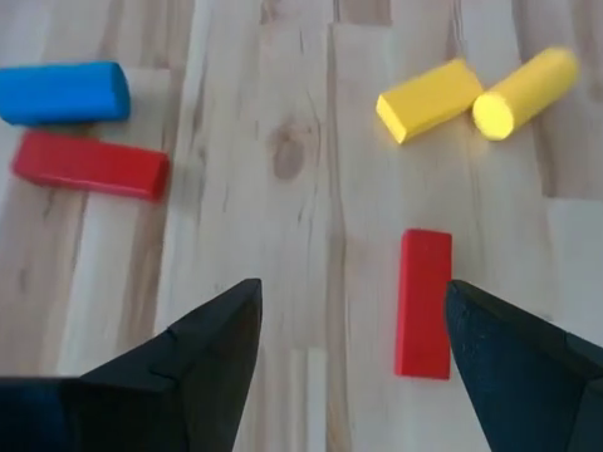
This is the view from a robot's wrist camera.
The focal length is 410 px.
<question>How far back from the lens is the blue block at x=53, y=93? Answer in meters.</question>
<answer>Around 0.216 meters.</answer>
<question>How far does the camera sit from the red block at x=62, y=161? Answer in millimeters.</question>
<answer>Looks like 216 millimeters.</answer>
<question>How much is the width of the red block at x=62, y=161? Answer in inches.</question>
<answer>Around 1.1 inches across.</answer>
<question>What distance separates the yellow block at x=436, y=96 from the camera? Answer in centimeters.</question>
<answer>That's 24.6 centimeters.</answer>
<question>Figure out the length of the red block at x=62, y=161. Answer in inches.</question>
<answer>I'd put the red block at x=62, y=161 at 3.1 inches.</answer>
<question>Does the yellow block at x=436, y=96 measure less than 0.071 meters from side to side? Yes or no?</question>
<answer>Yes</answer>
